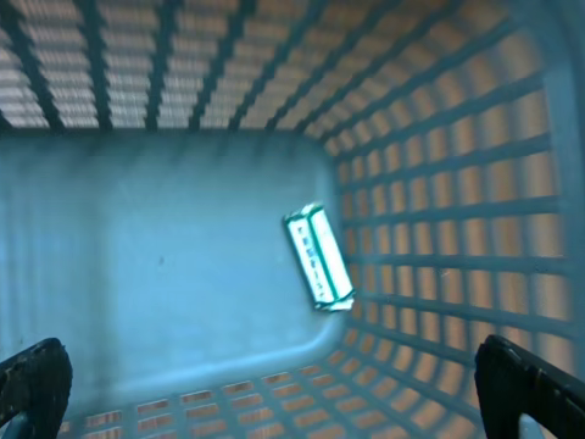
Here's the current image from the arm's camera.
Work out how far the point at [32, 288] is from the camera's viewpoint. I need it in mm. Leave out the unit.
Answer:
298
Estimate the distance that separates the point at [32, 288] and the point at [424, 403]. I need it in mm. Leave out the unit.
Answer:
308
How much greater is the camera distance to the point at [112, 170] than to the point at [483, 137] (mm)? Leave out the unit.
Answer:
74
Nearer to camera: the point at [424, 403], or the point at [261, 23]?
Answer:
point at [261, 23]
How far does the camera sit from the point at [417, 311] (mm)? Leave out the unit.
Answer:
319
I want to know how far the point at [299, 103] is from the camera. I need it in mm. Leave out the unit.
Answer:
317
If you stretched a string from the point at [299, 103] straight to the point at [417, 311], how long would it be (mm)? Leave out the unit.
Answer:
192
